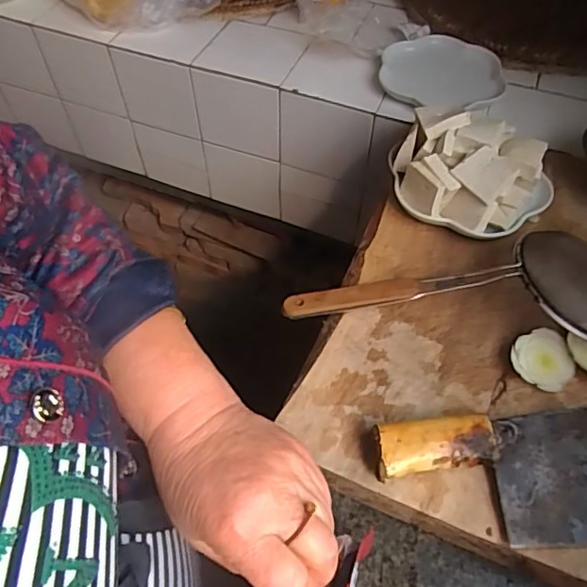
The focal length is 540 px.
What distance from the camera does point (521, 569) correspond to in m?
0.454

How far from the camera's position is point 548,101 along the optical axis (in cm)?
78.8

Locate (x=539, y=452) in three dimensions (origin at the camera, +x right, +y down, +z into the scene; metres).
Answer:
(0.206, 0.130, 0.464)

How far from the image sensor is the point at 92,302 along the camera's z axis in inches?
13.15

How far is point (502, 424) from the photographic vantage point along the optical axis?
0.470 meters

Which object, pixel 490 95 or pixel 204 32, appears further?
pixel 204 32

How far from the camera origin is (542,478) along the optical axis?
0.454m

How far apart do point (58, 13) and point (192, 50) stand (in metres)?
0.260

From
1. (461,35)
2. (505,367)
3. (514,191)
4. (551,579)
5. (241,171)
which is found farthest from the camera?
(241,171)

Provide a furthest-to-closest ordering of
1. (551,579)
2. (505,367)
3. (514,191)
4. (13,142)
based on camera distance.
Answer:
(514,191), (505,367), (551,579), (13,142)

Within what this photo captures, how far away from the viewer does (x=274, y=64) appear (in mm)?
820

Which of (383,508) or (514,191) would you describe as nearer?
(383,508)

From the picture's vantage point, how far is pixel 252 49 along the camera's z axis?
852 mm

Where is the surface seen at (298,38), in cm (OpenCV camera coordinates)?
(0.9, -42.6, 86.6)

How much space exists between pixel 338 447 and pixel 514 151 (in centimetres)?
37.6

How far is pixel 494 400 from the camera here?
50.2 centimetres

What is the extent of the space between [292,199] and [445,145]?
16.55 inches

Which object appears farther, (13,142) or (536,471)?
(536,471)

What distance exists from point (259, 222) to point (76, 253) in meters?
0.764

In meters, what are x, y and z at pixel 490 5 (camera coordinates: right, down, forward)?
(0.364, -0.533, 0.946)

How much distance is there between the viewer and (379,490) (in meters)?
0.458

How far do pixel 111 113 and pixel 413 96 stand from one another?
0.551m

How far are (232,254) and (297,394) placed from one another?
0.846 m
